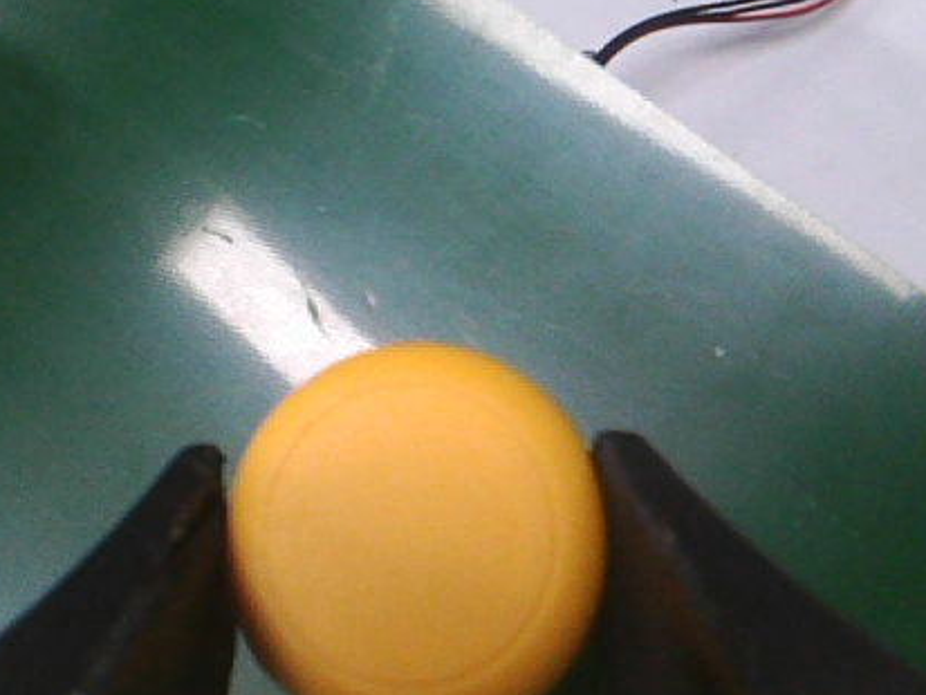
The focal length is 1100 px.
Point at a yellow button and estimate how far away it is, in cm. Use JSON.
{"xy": [418, 521], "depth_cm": 10.1}
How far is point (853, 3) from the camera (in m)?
0.273
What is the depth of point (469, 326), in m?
0.189
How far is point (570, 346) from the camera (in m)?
0.185
